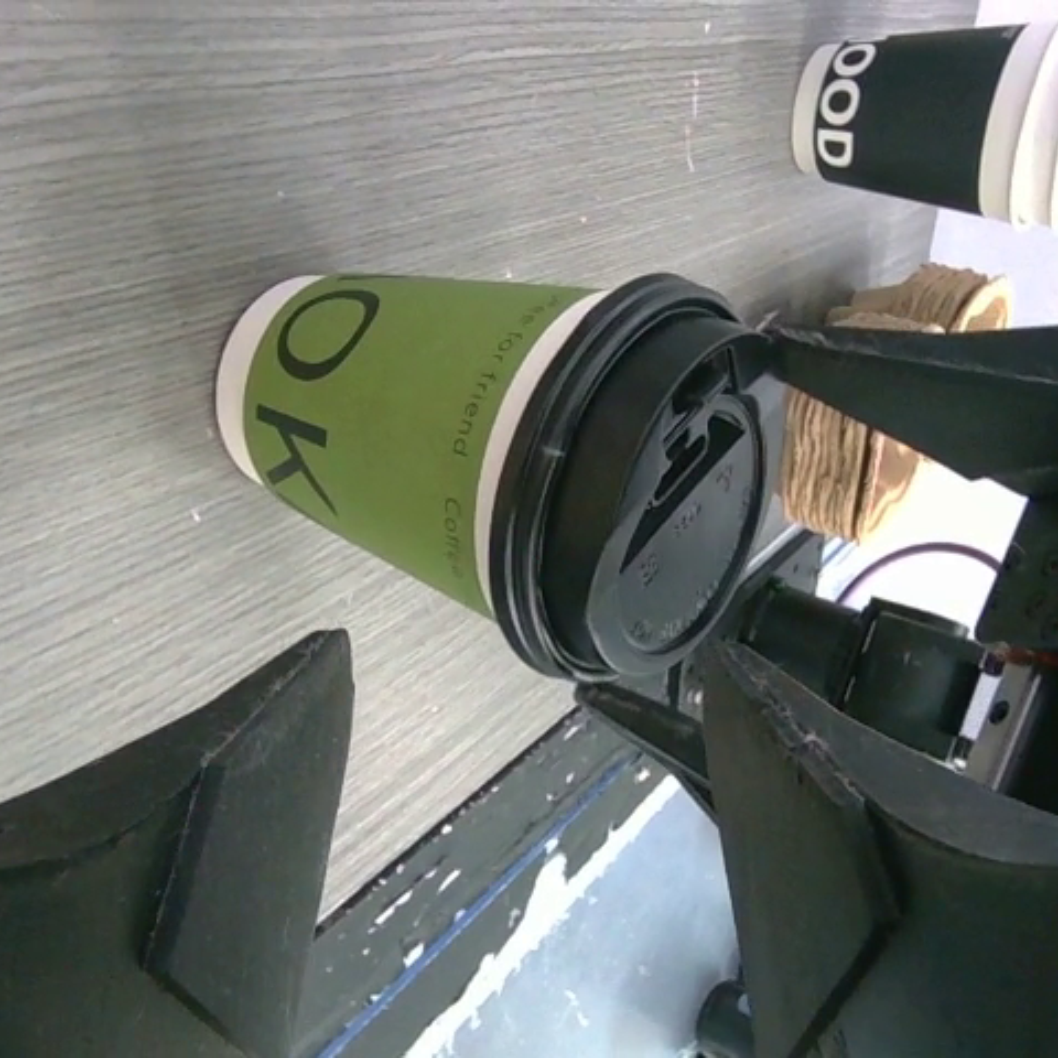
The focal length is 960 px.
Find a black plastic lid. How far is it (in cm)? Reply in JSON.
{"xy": [633, 479], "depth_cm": 17.5}
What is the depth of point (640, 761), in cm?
52.9
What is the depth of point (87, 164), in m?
0.200
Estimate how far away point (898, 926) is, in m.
0.068
